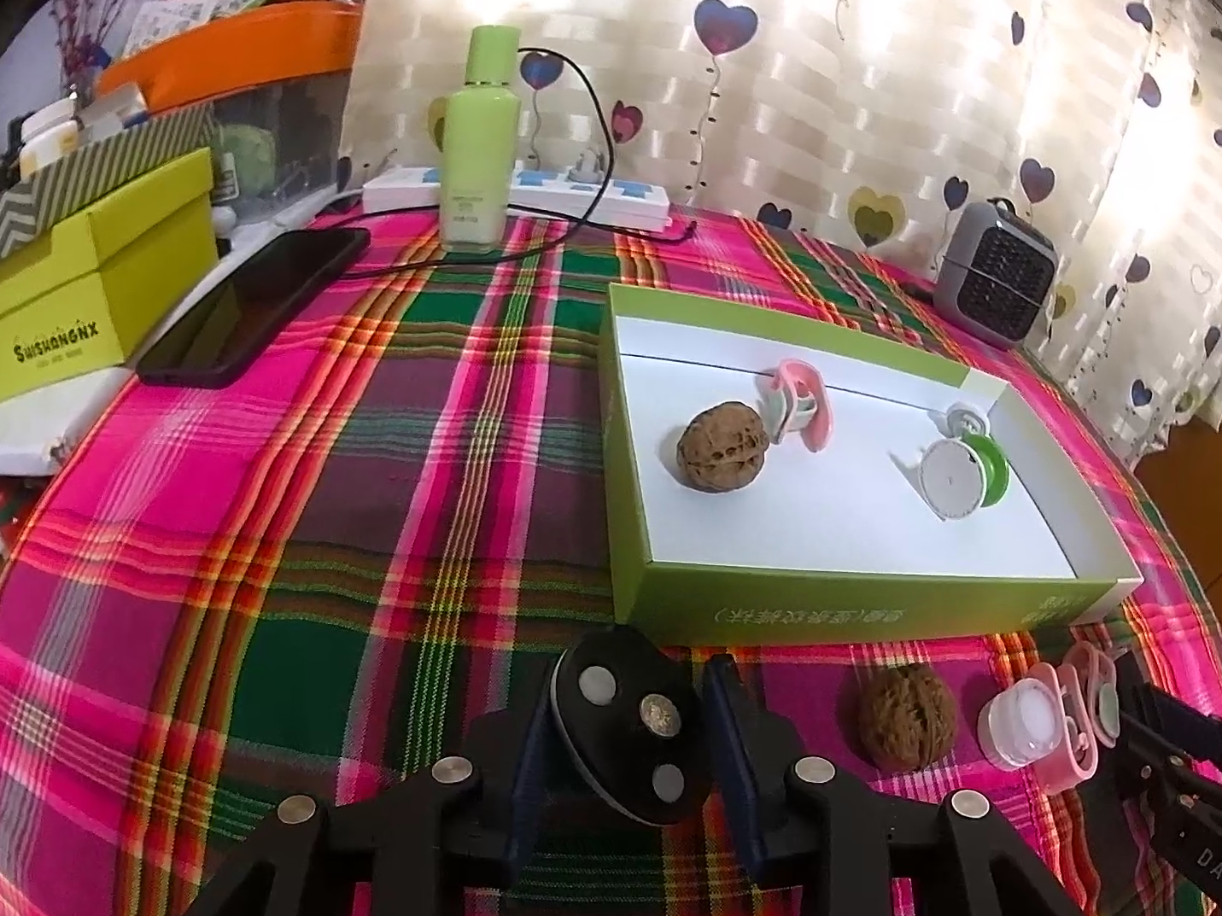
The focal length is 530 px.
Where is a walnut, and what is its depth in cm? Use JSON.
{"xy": [721, 451], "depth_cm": 16.0}
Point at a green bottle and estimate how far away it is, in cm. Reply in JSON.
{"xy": [483, 111], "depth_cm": 21.9}
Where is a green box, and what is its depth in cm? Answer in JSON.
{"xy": [1038, 558], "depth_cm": 19.7}
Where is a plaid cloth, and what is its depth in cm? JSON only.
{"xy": [275, 586], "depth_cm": 12.6}
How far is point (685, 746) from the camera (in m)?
0.11
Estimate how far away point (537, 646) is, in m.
0.13
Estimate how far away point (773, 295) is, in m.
0.31
